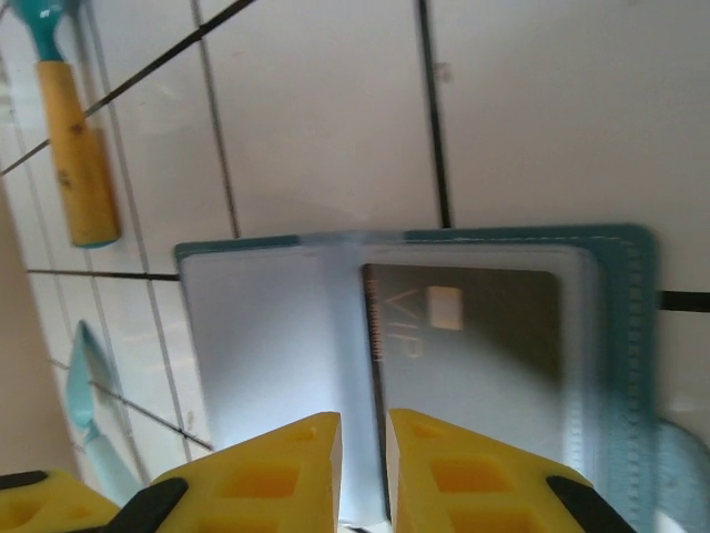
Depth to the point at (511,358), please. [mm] 102 millimeters from the camera.
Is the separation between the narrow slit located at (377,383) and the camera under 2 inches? no
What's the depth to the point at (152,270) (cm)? About 24.8 centimeters from the camera.
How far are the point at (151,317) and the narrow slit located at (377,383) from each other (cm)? Close to 18.6 centimeters.
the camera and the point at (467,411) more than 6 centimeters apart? yes
